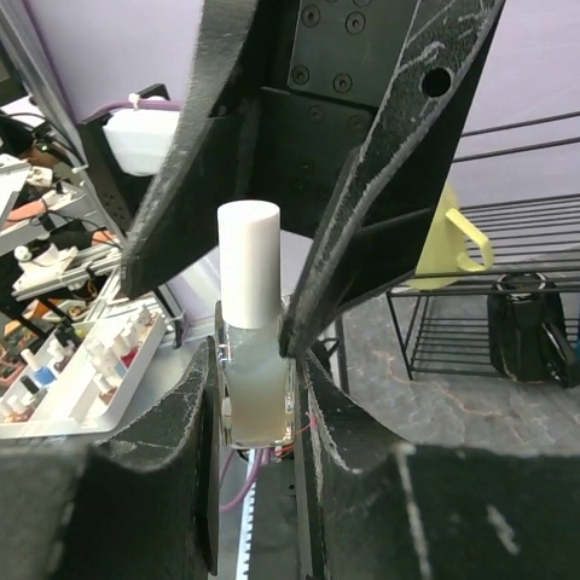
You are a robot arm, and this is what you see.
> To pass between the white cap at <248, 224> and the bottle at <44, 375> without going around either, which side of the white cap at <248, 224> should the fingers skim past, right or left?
left
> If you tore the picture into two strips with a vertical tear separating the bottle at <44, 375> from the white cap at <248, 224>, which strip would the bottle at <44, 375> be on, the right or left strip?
left
